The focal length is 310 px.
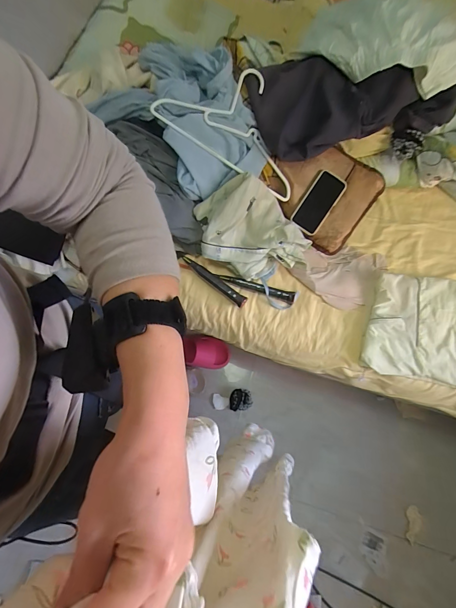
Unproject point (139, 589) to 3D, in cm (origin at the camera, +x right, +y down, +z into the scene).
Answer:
(-4.4, 14.3, 15.2)

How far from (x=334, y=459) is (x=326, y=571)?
13.67 inches

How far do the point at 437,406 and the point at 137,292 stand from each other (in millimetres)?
900

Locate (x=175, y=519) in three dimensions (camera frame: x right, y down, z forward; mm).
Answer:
(-30, 122, 174)

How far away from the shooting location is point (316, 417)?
1172 millimetres

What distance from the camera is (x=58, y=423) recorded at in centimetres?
30.6

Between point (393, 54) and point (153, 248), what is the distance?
0.839 meters

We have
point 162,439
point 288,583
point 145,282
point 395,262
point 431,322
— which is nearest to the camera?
point 162,439

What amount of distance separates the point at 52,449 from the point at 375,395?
1.187 m

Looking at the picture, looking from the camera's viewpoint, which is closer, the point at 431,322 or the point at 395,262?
the point at 431,322

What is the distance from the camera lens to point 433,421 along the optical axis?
1169 mm

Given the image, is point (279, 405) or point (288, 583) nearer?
point (288, 583)

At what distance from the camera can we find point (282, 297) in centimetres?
81.3

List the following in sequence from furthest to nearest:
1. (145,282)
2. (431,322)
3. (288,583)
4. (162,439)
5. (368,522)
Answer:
1. (368,522)
2. (431,322)
3. (288,583)
4. (145,282)
5. (162,439)

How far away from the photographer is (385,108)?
2.660 feet

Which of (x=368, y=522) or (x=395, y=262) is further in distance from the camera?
(x=368, y=522)

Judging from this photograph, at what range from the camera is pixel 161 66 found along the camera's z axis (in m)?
0.798

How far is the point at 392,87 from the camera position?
30.43 inches

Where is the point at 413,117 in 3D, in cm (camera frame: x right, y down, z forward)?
(47.5, -47.6, 77.9)

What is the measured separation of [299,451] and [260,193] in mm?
919

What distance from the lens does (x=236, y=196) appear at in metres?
0.759

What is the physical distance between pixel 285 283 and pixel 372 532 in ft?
3.120

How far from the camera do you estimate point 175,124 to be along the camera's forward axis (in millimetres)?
735
